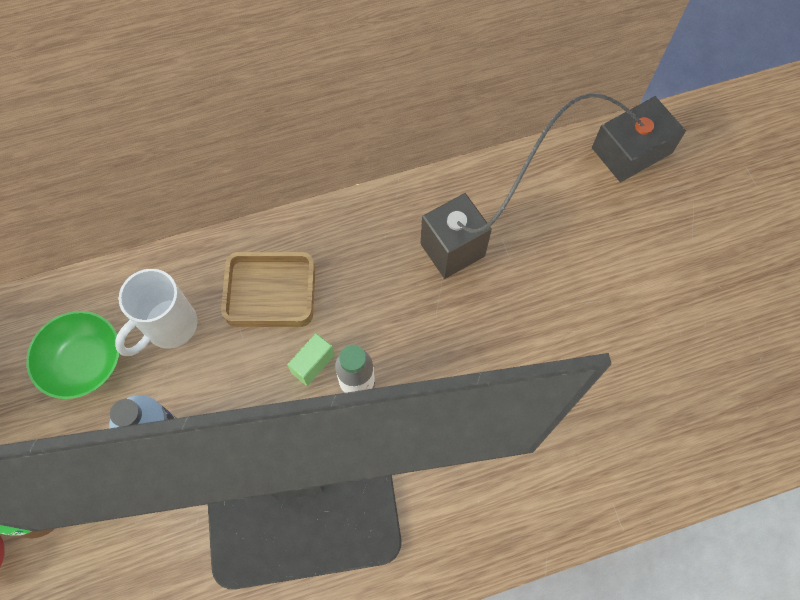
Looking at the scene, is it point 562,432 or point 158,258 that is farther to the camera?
point 158,258

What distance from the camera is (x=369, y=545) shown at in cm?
87.0

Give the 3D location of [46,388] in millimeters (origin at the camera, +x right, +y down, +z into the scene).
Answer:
(-434, 109, 926)

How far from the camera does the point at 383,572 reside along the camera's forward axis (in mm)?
869

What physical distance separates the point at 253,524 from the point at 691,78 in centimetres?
170.9

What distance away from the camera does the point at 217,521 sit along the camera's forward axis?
0.880 meters

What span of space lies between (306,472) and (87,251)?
101.8cm

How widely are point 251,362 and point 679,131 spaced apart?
25.61 inches

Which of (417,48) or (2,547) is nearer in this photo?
(2,547)

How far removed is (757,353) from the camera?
967mm

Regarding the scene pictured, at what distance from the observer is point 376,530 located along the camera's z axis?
87.7 cm

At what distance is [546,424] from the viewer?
2.163 feet

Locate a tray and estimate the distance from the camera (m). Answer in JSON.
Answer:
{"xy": [268, 289], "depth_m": 0.997}

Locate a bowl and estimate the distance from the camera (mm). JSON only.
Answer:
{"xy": [72, 355], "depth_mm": 962}

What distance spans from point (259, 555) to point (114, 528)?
178 mm

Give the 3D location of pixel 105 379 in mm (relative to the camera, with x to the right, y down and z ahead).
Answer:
(-361, 97, 922)

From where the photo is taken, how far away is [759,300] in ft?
3.264

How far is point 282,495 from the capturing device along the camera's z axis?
0.862 m
